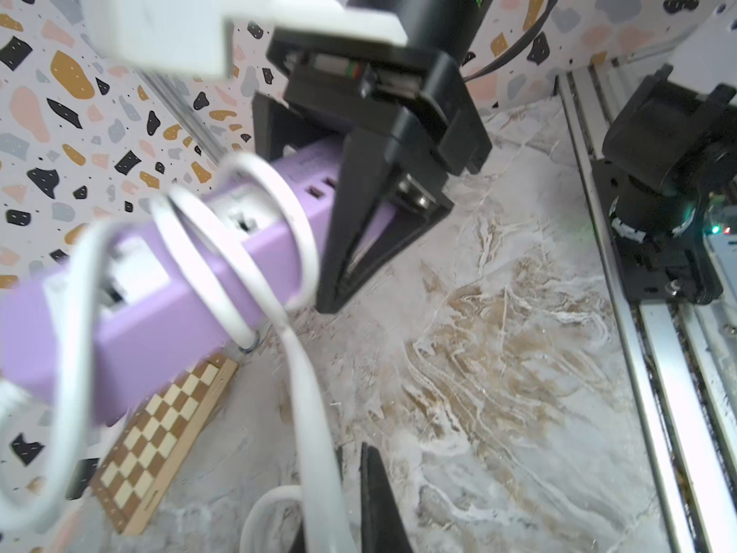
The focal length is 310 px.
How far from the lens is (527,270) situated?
401 mm

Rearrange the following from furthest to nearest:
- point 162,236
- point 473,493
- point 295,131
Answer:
point 473,493 > point 295,131 > point 162,236

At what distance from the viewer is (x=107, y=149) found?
54.4 centimetres

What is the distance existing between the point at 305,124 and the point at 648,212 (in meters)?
0.369

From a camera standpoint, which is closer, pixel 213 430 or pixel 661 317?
pixel 661 317

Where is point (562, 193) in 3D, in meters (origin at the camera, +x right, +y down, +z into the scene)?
(0.266, -0.105, 0.444)

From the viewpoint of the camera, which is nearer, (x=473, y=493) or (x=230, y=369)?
(x=473, y=493)

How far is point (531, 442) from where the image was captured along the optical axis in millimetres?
305

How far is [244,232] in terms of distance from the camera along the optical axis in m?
0.116

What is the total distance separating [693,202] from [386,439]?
0.392 meters

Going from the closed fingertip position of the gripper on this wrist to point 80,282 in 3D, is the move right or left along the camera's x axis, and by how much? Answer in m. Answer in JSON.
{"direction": "left", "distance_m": 0.079}

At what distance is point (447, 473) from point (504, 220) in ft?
1.042

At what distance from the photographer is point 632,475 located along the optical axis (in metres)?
0.270

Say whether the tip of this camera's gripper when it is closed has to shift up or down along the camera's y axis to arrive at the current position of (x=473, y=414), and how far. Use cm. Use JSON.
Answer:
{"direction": "down", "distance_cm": 8.6}

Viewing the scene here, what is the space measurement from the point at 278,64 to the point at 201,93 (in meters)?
0.660

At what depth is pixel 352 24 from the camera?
0.100 meters

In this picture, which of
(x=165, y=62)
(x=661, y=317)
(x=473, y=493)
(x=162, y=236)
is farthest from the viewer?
(x=661, y=317)

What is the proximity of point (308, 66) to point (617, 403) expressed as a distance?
366 millimetres

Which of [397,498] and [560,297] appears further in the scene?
[560,297]

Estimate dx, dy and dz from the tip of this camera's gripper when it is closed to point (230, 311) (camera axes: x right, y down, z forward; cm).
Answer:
(-4.2, -4.2, 0.9)

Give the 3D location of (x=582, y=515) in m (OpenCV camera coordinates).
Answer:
(0.182, 0.191, 0.266)

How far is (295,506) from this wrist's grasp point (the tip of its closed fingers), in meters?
0.325

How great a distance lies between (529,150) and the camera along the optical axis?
0.508m

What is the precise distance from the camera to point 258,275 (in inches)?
4.15

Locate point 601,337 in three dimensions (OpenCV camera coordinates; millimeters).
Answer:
(242, 60, 334)

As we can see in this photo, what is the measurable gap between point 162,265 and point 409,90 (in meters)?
0.101

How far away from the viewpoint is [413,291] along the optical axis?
0.443m
